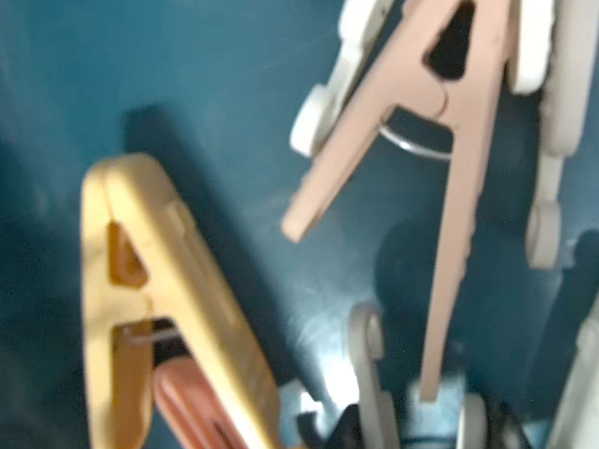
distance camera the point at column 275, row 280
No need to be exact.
About 0.10 m.
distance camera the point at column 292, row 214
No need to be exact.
About 0.08 m.
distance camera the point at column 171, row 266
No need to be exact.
About 0.09 m.
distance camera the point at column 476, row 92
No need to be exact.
About 0.06 m.
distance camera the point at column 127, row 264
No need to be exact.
About 0.10 m.
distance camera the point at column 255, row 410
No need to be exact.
About 0.10 m.
